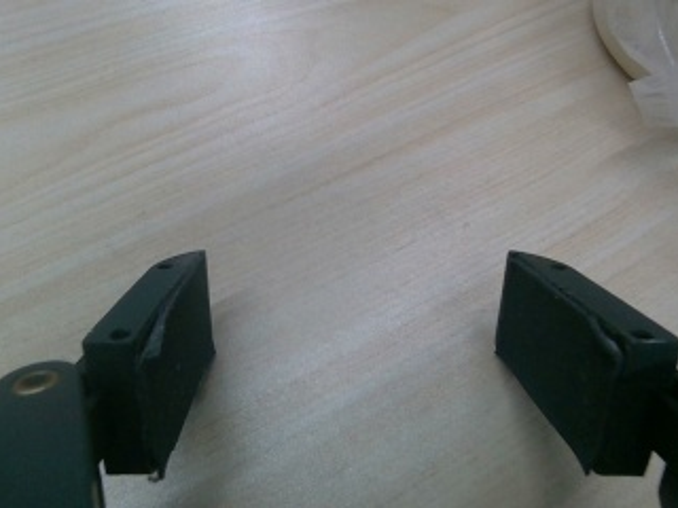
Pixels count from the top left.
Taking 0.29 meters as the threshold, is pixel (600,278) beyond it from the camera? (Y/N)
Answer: N
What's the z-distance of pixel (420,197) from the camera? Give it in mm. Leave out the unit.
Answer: 131
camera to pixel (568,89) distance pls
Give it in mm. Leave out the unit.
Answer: 157
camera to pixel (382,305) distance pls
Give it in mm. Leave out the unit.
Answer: 114
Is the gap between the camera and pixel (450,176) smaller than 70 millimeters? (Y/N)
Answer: N
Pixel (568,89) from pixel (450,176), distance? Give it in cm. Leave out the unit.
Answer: 5.9
